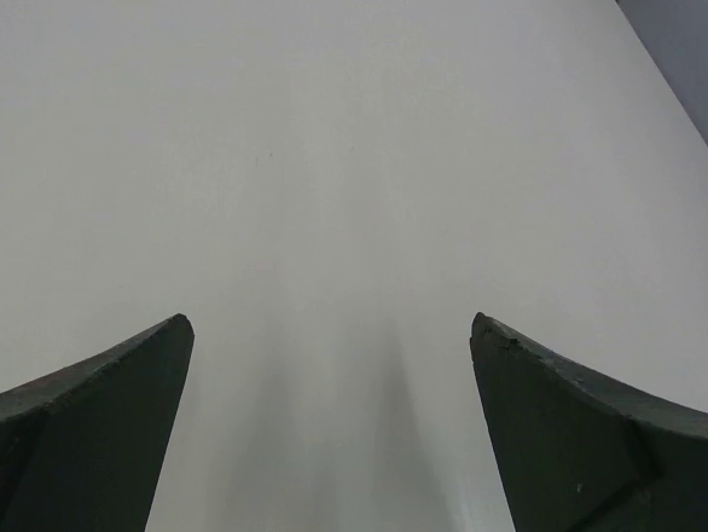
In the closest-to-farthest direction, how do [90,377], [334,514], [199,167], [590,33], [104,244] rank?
[90,377]
[334,514]
[104,244]
[199,167]
[590,33]

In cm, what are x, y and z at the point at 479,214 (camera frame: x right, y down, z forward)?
(7.3, -3.0, 27.8)

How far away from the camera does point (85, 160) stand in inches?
11.47

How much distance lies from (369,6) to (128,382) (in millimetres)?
381

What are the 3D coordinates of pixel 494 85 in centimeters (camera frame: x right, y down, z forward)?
(10.1, -13.0, 34.1)

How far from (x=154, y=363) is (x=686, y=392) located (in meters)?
0.237

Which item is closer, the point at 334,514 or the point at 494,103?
the point at 334,514

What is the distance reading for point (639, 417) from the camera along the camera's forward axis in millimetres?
77

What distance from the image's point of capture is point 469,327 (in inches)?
9.42

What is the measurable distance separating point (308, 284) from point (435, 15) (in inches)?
10.69

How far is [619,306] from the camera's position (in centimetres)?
24.9

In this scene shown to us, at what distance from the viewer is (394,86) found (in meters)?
0.337

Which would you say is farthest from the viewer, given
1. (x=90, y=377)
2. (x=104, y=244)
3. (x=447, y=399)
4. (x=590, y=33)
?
(x=590, y=33)

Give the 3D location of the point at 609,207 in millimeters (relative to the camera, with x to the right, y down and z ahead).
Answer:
(152, -35, 284)

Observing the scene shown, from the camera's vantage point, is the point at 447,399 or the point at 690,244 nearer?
the point at 447,399

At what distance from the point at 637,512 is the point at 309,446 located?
0.511 feet

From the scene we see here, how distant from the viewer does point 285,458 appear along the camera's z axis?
204mm

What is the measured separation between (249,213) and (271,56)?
0.490 feet

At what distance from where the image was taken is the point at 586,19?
38.9cm

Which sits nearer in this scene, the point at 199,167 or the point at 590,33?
the point at 199,167

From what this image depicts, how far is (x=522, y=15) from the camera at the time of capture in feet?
1.281

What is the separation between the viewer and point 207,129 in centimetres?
30.9

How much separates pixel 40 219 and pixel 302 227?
15.2 cm
